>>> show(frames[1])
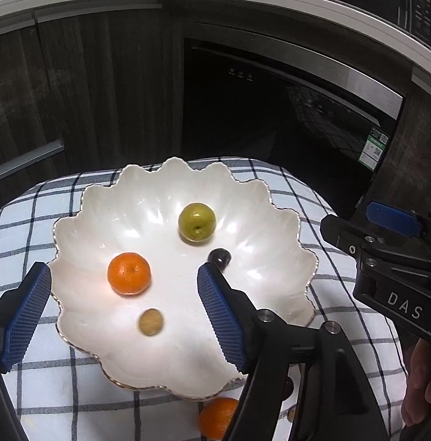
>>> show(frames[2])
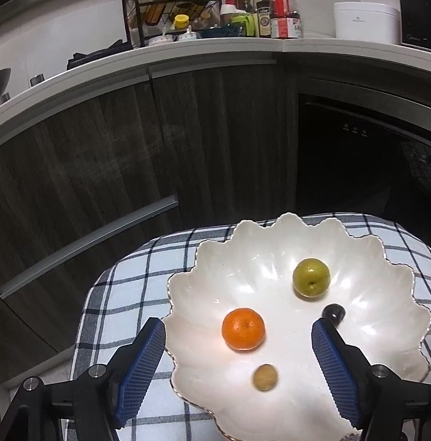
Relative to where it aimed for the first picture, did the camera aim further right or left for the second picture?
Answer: Left
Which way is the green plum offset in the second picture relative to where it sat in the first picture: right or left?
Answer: Right
